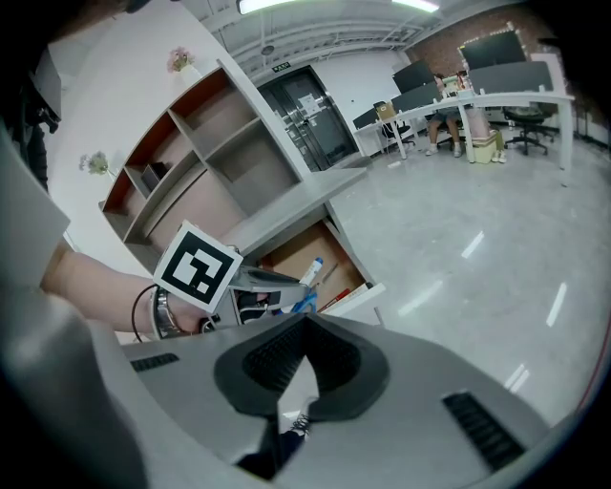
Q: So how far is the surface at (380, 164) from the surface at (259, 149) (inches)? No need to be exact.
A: Roughly 107 inches in a straight line.
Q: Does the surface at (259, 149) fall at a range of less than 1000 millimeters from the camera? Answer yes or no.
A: Yes.
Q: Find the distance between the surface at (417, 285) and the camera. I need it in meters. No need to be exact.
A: It's about 0.66 meters away.
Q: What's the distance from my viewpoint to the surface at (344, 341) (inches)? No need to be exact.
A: 3 inches.
